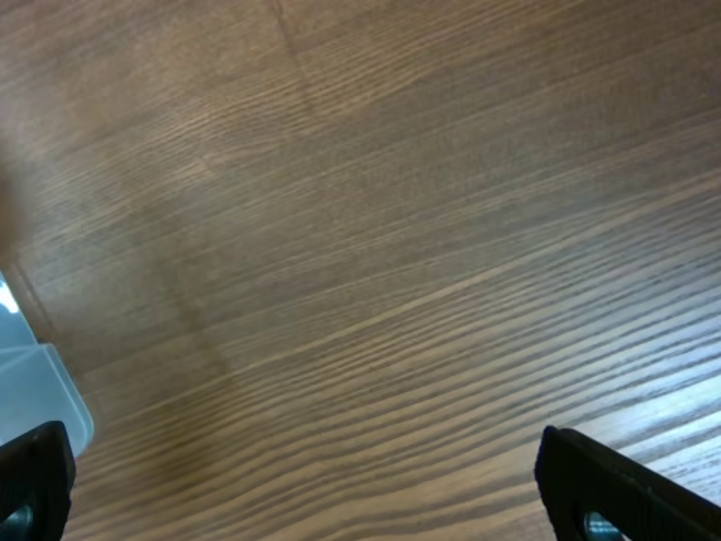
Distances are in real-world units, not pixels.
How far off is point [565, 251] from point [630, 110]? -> about 89 millimeters
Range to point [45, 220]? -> about 298 millimeters
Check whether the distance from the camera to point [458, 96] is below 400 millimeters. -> yes
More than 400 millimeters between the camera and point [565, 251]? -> no
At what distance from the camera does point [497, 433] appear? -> about 304 millimeters
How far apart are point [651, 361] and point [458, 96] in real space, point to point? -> about 193 millimeters
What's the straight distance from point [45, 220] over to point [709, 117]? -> about 406 millimeters
